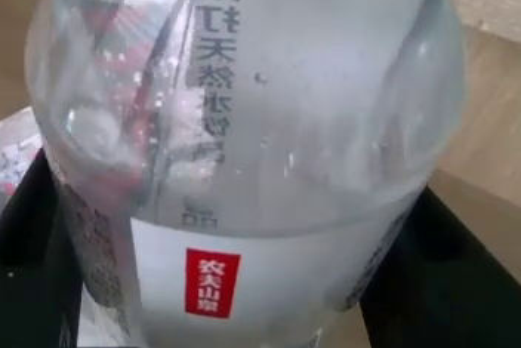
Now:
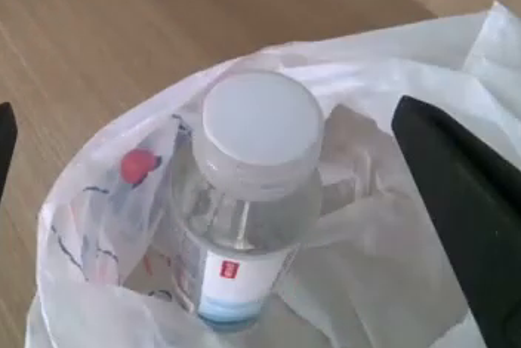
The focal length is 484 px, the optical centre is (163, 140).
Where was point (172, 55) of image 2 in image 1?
out of view
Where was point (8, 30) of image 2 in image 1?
out of view
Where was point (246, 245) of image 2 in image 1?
moved
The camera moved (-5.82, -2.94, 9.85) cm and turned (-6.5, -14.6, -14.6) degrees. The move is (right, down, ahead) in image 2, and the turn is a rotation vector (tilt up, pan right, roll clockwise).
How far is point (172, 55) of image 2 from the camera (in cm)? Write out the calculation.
Same point in image 1: out of view, so can't triangulate
Depth ~ 43.2 cm
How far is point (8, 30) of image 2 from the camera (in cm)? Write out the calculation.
Same point in image 1: out of view, so can't triangulate
Depth ~ 45.0 cm
